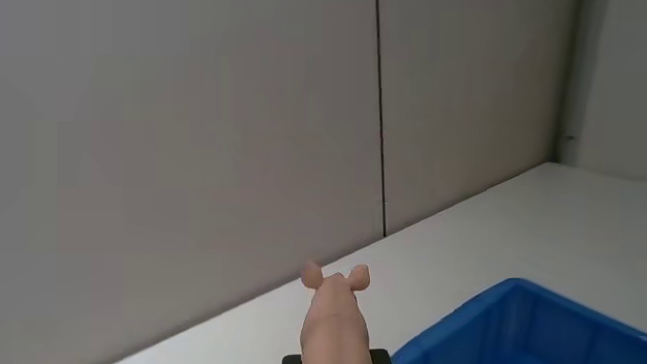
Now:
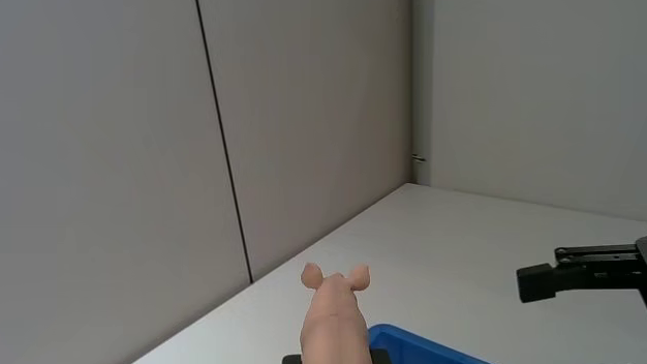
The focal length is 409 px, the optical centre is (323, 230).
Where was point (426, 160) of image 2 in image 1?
[575, 138]
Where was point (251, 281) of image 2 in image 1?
[384, 235]
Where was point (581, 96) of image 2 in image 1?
out of view
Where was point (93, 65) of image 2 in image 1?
[286, 25]
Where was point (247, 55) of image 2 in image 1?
[411, 19]
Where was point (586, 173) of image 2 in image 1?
out of view
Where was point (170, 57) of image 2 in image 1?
[345, 19]
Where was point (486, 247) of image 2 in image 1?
[635, 234]
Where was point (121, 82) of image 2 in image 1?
[305, 40]
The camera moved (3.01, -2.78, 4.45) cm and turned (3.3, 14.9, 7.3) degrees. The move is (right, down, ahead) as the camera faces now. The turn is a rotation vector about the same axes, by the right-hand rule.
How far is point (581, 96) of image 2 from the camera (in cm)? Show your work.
In image 1: out of view, so can't triangulate
Depth ≈ 58.3 cm
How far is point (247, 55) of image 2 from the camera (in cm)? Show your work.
In image 1: (411, 19)
Lens distortion: small
Corrected for the turn = (411, 19) rotated by (-3.3, -14.9, -7.3) degrees = (278, 48)
Disparity in x = 278 − 247 = 31 px
Pixels from centre = 278 − 323 = -45 px
Depth = (focal length × move right − pixels from centre × move ahead) / disparity = (409 × 3.01 − (-45) × 4.45) / 31 = (1231.09 − (-200.25)) / 31 = 1431.34 / 31 = 46.2 cm
